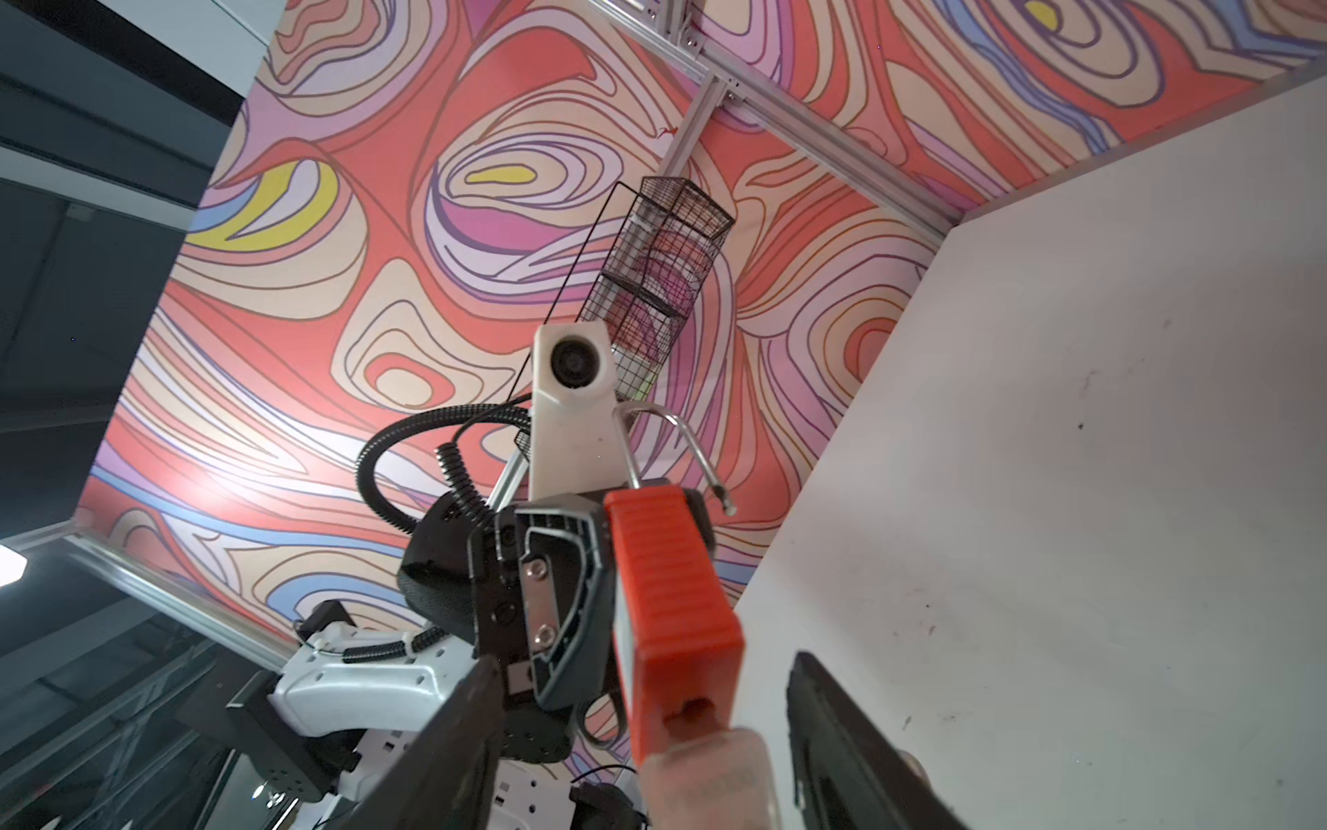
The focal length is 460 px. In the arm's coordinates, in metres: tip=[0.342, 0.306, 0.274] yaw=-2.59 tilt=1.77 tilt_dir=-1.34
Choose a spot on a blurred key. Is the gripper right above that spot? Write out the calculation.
Blurred key: pixel (706, 776)
Going straight down, the gripper lands at: (631, 678)
Offset right in the picture ~ 0.001 m
Offset up in the picture ~ -0.015 m
Picture right, in the arm's axes = (cos(yaw), sin(yaw)) = (cos(-2.59), sin(-2.59)) = (-0.852, -0.524)
Picture up, in the arm's axes = (-sin(yaw), cos(yaw)) = (0.524, -0.852)
Move = offset right * picture right + offset up * picture up = 0.001 * (-0.852, -0.524) + (-0.015) * (0.524, -0.852) = (-0.009, 0.012) m
Goal = tip + move = (0.342, 0.306) + (-0.009, 0.012) = (0.333, 0.318) m
Length of the move = sqrt((-0.009)**2 + 0.012**2) = 0.015 m
Lined up (within 0.02 m)? 0.015 < 0.02, so yes
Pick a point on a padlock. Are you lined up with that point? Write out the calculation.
Padlock: pixel (672, 589)
Going straight down, the gripper lands at: (631, 678)
Offset right in the picture ~ 0.019 m
Offset up in the picture ~ 0.000 m
Picture right, in the arm's axes = (cos(yaw), sin(yaw)) = (cos(-2.59), sin(-2.59)) = (-0.852, -0.524)
Picture up, in the arm's axes = (-sin(yaw), cos(yaw)) = (0.524, -0.852)
Move = offset right * picture right + offset up * picture up = 0.019 * (-0.852, -0.524) + 0.000 * (0.524, -0.852) = (-0.016, -0.010) m
Goal = tip + move = (0.342, 0.306) + (-0.016, -0.010) = (0.326, 0.296) m
Length of the move = sqrt((-0.016)**2 + (-0.010)**2) = 0.019 m
Lined up (within 0.02 m)? 0.019 < 0.02, so yes
